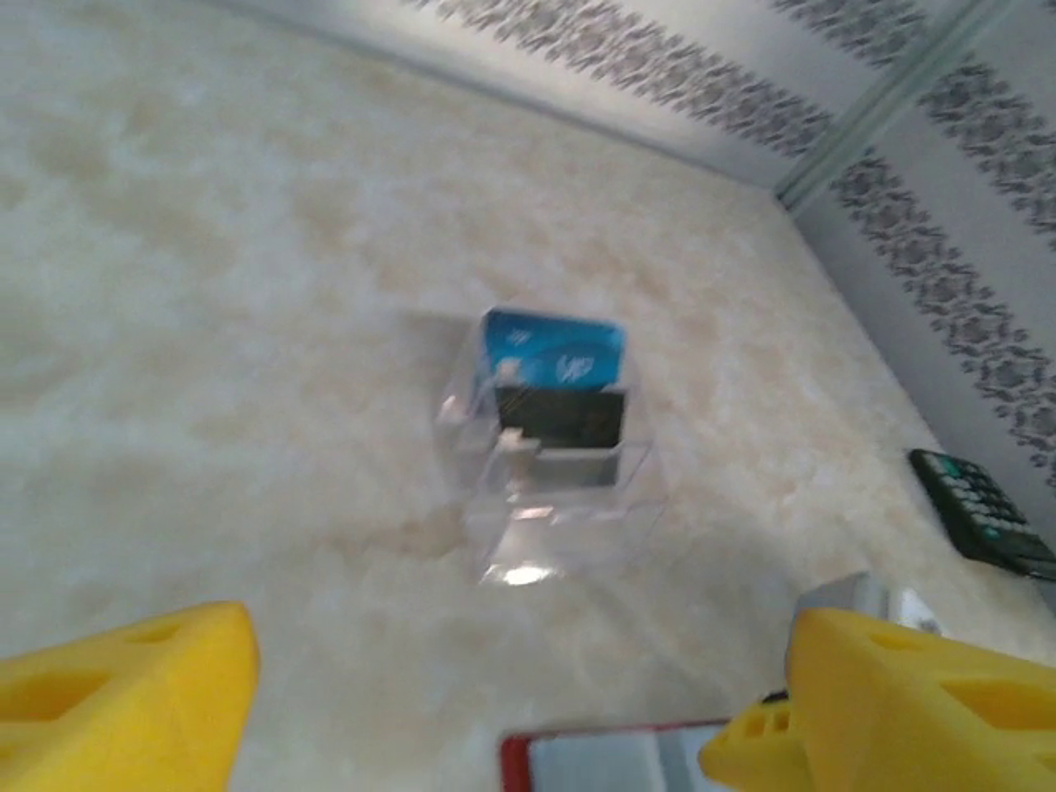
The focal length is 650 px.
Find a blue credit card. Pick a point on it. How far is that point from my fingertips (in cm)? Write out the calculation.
Where the fingertips would meet: at (522, 638), depth ~ 9.4 cm
Blue credit card: at (537, 350), depth ~ 34.2 cm
Ahead = object depth - fingertip depth = 34.2 - 9.4 = 24.8 cm
Right of the fingertips ~ 1.0 cm
Down from the fingertips ~ -6.1 cm
Distance = sqrt(ahead**2 + right**2 + down**2) = sqrt(24.8**2 + 1.0**2 + (-6.1)**2) = 25.6 cm
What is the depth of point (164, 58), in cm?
41.7
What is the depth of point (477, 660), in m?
0.294
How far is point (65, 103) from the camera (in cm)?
35.6
